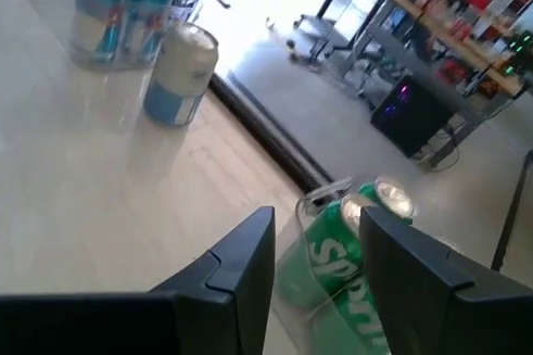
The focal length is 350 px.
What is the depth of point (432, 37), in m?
2.802
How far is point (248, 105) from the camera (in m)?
0.561
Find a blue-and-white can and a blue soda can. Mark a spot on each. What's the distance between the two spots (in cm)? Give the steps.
Blue-and-white can: at (187, 60), depth ≈ 39.2 cm
Blue soda can: at (155, 7), depth ≈ 46.0 cm
Gap across the image ≈ 10.9 cm
Depth gap = 46.0 - 39.2 = 6.8 cm
Total distance = √(gap across the image² + depth gap²) = √(10.9² + 6.8²) = 12.8 cm
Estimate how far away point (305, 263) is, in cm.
32.9
